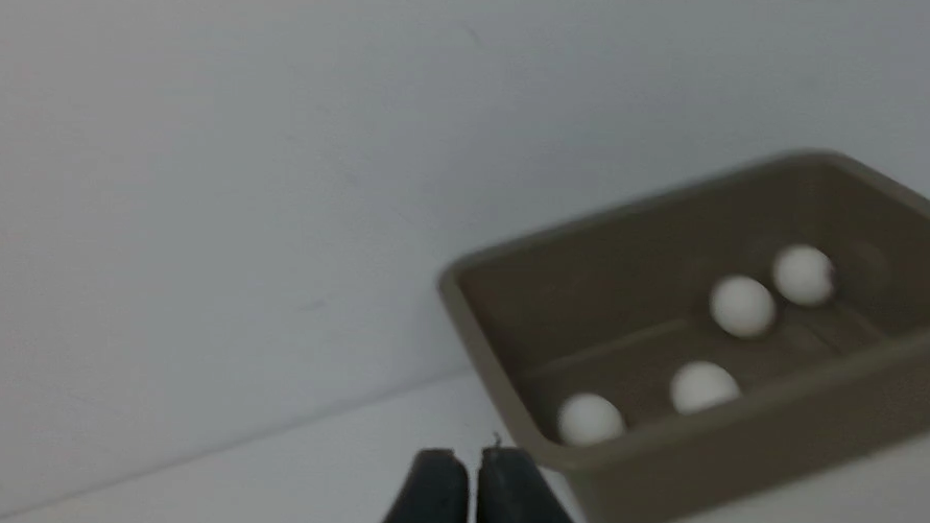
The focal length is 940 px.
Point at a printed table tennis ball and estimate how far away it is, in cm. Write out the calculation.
Pixel: (742, 306)
Endpoints: (710, 306), (773, 306)
Size in the image = 773 - 710 = 63 px
Real size: about 4.1 cm
Depth = focal length * real size / size in the image = 940 * 4.1 / 63 = 61.2 cm
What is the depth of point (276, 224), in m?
0.589
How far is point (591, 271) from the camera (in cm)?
63.4
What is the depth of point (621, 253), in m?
0.634
